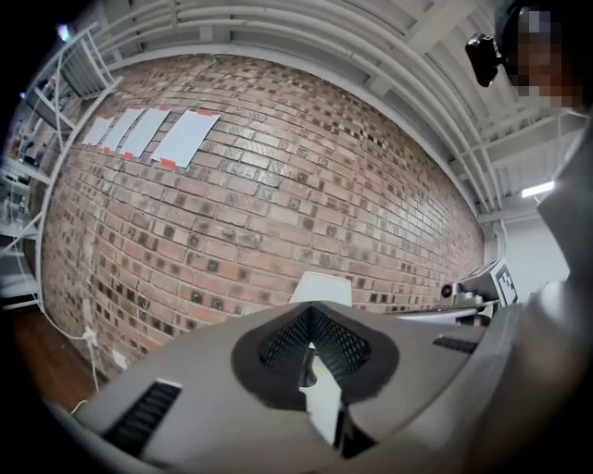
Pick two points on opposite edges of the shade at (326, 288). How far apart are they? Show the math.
True size ≈ 14.9 cm
Edges: (296, 287), (351, 289)
Size in the image = √((351 - 296)² + (289 - 287)²) = 55 px
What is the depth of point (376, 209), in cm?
63.8
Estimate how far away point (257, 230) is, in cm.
46.8
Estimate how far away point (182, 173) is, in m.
0.40
